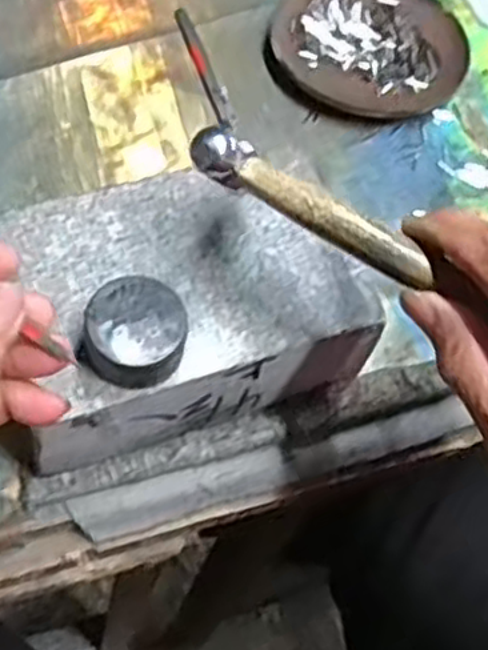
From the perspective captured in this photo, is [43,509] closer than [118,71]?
Yes

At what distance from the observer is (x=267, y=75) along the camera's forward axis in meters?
0.476

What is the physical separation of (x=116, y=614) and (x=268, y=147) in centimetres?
53.6

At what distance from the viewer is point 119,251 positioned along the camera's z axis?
13.38 inches

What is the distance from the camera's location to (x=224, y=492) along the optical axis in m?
0.370

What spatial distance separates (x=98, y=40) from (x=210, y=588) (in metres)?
0.578

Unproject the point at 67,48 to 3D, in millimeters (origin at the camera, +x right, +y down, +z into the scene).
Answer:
(-103, -162, 463)

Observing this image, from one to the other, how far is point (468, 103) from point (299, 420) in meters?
0.234

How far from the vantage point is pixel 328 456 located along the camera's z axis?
38.0 centimetres

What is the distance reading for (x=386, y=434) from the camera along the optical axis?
388mm

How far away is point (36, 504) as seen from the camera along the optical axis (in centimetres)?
34.4

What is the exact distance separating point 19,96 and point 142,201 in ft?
0.471

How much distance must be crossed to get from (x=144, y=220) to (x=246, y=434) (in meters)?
0.102

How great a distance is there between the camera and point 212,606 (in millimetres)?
855

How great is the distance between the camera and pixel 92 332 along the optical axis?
29.9 centimetres

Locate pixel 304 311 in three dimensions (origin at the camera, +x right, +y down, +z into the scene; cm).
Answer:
(2.4, -0.6, 33.9)

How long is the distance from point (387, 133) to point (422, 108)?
0.027 metres

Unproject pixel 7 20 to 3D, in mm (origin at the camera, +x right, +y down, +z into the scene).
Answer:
(-142, -182, 468)

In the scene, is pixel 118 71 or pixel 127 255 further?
pixel 118 71

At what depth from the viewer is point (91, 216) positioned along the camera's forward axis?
0.346m
